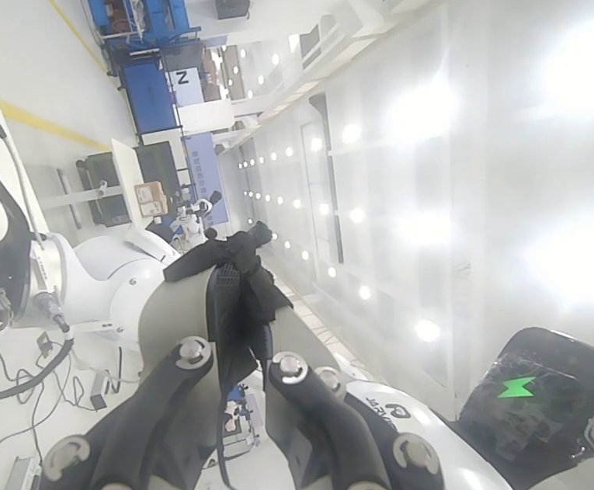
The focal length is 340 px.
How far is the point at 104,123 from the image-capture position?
14.514 ft

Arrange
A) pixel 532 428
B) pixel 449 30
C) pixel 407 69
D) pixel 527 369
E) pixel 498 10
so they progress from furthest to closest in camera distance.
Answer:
pixel 407 69 → pixel 449 30 → pixel 498 10 → pixel 527 369 → pixel 532 428

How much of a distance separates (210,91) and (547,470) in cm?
735.9

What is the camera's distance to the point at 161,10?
17.049ft

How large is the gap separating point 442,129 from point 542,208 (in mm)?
1641

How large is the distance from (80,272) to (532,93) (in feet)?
16.311

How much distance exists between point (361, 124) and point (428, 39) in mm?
1506

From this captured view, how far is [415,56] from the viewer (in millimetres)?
5463

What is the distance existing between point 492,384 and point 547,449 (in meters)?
0.108

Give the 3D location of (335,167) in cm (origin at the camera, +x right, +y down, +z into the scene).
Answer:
(65.2, -145.2, 713.4)

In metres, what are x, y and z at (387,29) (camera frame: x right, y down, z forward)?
(1.267, -3.200, 5.854)

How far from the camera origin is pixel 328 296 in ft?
24.460

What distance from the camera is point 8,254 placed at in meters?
0.215

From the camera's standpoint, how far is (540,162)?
412.7 cm

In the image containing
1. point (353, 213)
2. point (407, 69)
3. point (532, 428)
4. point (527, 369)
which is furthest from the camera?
point (353, 213)

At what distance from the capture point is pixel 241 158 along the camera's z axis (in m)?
7.677

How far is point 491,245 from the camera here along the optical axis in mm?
4560

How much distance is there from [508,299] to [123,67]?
21.409 feet

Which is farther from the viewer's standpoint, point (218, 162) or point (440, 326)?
point (218, 162)

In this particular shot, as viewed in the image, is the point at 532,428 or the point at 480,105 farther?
the point at 480,105

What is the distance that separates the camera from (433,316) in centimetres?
533.0

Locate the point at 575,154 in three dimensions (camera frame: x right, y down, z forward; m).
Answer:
(2.621, -0.824, 3.874)

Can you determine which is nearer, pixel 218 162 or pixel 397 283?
pixel 397 283
